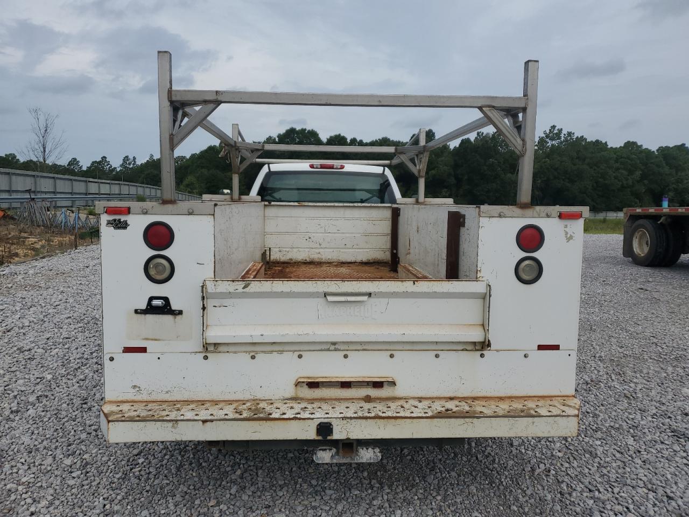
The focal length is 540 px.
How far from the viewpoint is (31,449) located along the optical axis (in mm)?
3693

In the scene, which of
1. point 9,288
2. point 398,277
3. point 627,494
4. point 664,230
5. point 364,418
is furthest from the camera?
point 664,230

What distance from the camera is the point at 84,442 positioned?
3826 millimetres

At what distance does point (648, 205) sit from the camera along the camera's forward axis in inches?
2972

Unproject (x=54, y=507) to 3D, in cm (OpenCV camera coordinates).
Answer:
(-162, 139, 302)

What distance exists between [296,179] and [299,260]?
194cm

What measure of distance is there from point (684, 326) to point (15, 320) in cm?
928

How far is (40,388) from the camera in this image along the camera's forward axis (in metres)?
4.83

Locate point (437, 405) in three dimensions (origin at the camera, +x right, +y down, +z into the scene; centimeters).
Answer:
(49, 77, 284)

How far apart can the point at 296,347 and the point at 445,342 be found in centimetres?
80

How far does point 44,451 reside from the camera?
12.1 ft

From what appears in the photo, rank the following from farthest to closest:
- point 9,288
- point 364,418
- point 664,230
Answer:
point 664,230
point 9,288
point 364,418

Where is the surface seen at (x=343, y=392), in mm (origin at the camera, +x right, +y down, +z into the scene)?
(-4, 713, 2883)

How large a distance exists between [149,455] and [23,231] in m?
17.8

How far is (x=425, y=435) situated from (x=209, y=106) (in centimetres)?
211

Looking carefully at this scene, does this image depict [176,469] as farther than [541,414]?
Yes

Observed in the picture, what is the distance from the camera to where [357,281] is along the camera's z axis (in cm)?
288

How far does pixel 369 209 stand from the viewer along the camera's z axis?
18.1 ft

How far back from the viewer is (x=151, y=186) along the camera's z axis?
44.6 meters

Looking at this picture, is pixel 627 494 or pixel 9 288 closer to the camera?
pixel 627 494

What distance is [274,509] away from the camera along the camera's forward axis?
300 cm

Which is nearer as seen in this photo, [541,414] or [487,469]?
[541,414]

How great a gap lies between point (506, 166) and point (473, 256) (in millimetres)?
56733
